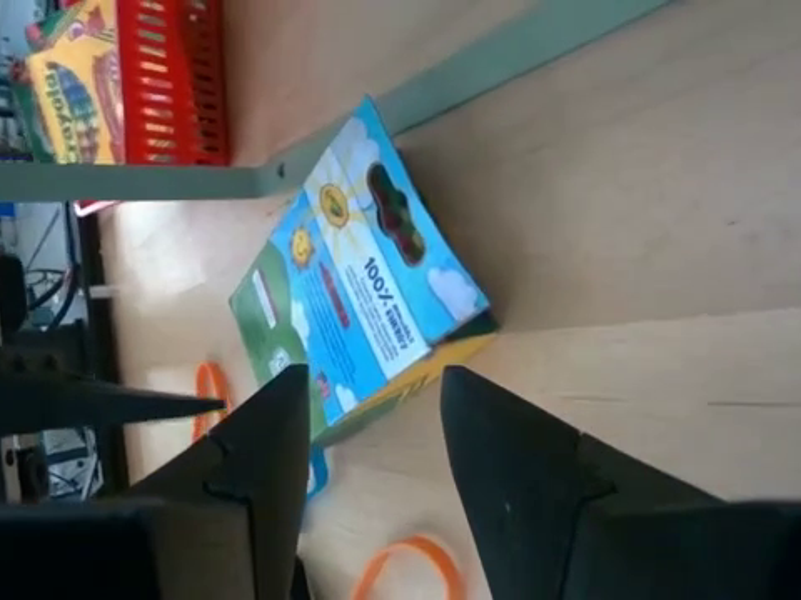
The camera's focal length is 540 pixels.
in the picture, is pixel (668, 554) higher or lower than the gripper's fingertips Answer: lower
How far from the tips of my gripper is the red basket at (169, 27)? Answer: 267 mm
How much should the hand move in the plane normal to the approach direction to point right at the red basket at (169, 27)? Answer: left by 100 mm, up by 90 mm
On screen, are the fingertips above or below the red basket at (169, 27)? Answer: below
